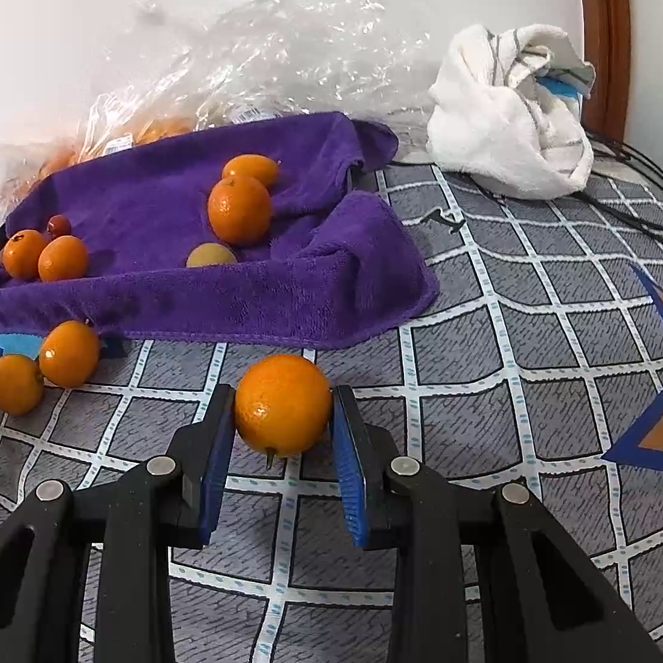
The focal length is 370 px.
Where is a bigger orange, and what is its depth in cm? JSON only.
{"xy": [283, 398], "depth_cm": 10.5}
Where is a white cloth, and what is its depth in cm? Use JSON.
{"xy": [502, 128], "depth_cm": 18.3}
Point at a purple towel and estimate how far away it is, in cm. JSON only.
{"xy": [340, 273], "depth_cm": 14.7}
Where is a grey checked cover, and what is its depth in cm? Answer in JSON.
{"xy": [541, 346], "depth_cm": 12.9}
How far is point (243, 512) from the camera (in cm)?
11.4
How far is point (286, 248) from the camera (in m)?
0.21
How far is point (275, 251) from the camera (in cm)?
20.9
